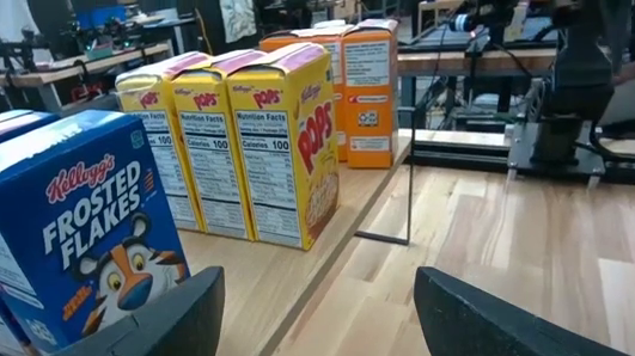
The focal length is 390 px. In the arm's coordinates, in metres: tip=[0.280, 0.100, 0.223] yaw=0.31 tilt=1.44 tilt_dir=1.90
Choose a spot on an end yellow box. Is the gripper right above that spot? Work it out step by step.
End yellow box: pixel (280, 87)
Spot straight below the gripper: below the image
Offset right in the image ≈ -0.011 m
Offset up in the image ≈ 0.141 m
Image right, in the arm's axes = (cos(yaw), sin(yaw)) = (cos(0.31), sin(0.31)) = (0.952, 0.305)
Image up, in the arm's axes = (-sin(yaw), cos(yaw)) = (-0.305, 0.952)
Move = offset right · image right + offset up · image up = -0.011 · (0.952, 0.305) + 0.141 · (-0.305, 0.952) = (-0.053, 0.131) m
New position = tip + move = (0.280, 0.100) + (-0.053, 0.131) = (0.227, 0.231) m
Length of the move = √((-0.053)² + 0.131²) = 0.141 m
Lined up (within 0.02 m)? 0.141 ≥ 0.02, so no
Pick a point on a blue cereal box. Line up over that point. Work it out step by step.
Blue cereal box: pixel (54, 201)
Spot straight below the gripper: below the image
Offset right in the image ≈ -0.096 m
Offset up in the image ≈ 0.041 m
Image right, in the arm's axes = (cos(yaw), sin(yaw)) = (cos(0.31), sin(0.31)) = (0.952, 0.305)
Image up, in the arm's axes = (-sin(yaw), cos(yaw)) = (-0.305, 0.952)
Move = offset right · image right + offset up · image up = -0.096 · (0.952, 0.305) + 0.041 · (-0.305, 0.952) = (-0.104, 0.010) m
New position = tip + move = (0.280, 0.100) + (-0.104, 0.010) = (0.176, 0.110) m
Length of the move = √((-0.104)² + 0.010²) = 0.104 m
Lined up before moving (within 0.02 m)? 0.104 ≥ 0.02, so no
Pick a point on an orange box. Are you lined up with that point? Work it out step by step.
Orange box: pixel (371, 65)
Spot straight below the gripper: below the image
Offset right in the image ≈ 0.062 m
Offset up in the image ≈ 0.260 m
Image right, in the arm's axes = (cos(yaw), sin(yaw)) = (cos(0.31), sin(0.31)) = (0.952, 0.305)
Image up, in the arm's axes = (-sin(yaw), cos(yaw)) = (-0.305, 0.952)
Move = offset right · image right + offset up · image up = 0.062 · (0.952, 0.305) + 0.260 · (-0.305, 0.952) = (-0.020, 0.266) m
New position = tip + move = (0.280, 0.100) + (-0.020, 0.266) = (0.260, 0.366) m
Length of the move = √((-0.020)² + 0.266²) = 0.267 m
Lined up (within 0.02 m)? 0.267 ≥ 0.02, so no
